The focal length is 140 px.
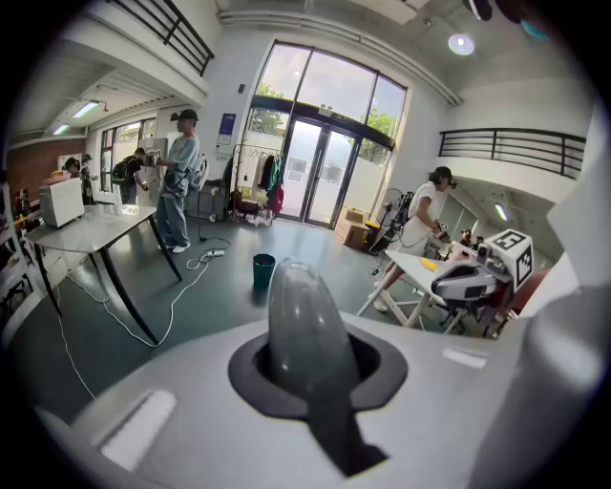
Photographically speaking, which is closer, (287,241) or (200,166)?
(200,166)

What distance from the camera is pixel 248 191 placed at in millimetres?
3005

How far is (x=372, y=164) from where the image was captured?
3.09m

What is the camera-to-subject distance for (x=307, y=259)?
81.96 inches

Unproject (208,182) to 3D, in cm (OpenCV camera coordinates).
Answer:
(-188.1, -116.0, 227.9)

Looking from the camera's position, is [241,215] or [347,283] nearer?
[347,283]

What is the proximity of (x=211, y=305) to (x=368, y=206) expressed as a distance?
3.79 meters

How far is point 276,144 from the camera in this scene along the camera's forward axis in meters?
2.70

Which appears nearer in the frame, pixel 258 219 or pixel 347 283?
pixel 347 283

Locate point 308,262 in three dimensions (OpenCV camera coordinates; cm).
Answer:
(0.9, 25.7, 203.0)

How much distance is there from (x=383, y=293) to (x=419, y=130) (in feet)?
13.36

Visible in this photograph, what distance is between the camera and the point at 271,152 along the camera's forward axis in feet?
8.37

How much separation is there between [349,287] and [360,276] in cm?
37.4

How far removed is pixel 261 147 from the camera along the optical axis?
2505mm

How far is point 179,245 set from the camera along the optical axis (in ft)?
4.72

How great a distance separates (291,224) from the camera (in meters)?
3.26

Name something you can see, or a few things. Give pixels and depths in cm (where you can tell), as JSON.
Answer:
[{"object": "table", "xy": [92, 226]}, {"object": "small teal trash can", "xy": [263, 270], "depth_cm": 124.7}]

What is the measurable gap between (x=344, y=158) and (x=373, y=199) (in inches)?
50.75
